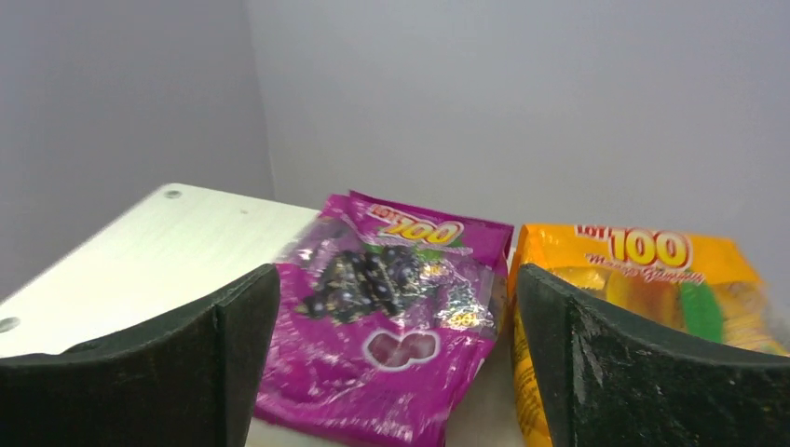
Q: Quick check: fingertips to the glossy purple grape candy pouch at (393, 267), along the approach axis, how far, in mm?
A: 50 mm.
Q: Sideways adjustment for the glossy purple grape candy pouch at (393, 267), in mm?
A: 4 mm to the left.
